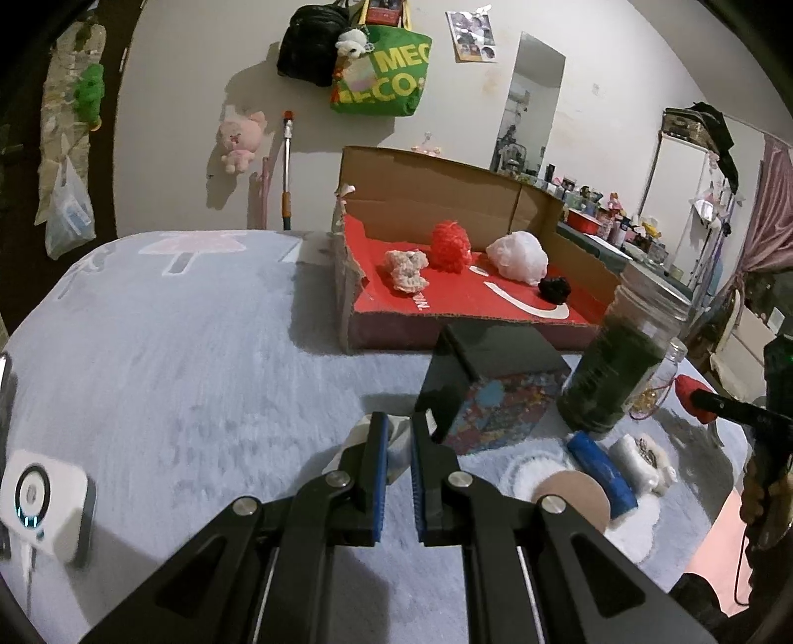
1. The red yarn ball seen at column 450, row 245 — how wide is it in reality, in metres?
~0.051 m
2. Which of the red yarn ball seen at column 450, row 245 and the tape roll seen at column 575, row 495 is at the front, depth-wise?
The tape roll
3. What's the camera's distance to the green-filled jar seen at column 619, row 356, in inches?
~6.3 in
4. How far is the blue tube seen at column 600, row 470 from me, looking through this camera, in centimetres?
~15.3 cm
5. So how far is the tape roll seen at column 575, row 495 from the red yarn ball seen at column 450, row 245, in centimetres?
~29.7 cm
